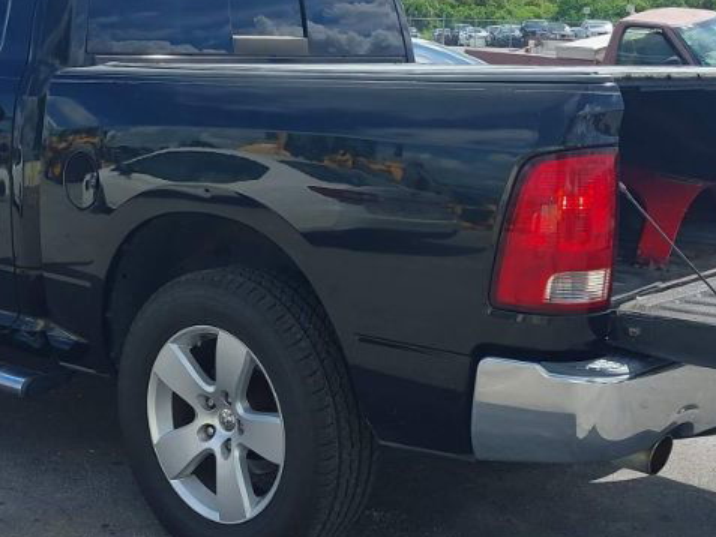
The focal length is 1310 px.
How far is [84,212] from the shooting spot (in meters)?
4.05

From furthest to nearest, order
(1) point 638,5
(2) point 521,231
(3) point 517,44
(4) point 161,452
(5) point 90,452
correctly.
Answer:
(1) point 638,5 > (3) point 517,44 > (5) point 90,452 > (4) point 161,452 > (2) point 521,231

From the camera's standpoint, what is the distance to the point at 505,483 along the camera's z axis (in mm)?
4543

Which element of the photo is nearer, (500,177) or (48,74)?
(500,177)

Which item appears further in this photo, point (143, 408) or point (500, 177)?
point (143, 408)

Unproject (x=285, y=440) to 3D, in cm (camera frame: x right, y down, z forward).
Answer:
(-19, 46, 354)

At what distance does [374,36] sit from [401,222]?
241cm

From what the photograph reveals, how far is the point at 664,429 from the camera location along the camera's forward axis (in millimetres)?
3278

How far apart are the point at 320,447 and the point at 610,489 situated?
1.45 metres

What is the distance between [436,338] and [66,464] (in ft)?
6.41

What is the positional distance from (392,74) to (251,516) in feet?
4.25

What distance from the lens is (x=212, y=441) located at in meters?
3.79

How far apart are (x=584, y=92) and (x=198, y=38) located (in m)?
1.98

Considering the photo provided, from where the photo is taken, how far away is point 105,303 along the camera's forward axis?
415 cm

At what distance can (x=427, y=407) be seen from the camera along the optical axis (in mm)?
3329

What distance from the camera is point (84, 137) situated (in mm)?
4019

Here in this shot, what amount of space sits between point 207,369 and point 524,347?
1115 mm

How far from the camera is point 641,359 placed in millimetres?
3215

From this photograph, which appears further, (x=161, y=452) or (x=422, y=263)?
(x=161, y=452)

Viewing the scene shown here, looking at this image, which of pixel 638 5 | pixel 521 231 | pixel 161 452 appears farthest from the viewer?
pixel 638 5

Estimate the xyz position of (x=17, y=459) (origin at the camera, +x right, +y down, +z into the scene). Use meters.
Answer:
(-1.23, 0.69, 4.73)

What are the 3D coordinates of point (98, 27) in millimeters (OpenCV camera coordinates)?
(-859, -797, 4331)

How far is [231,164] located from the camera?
3.62 m
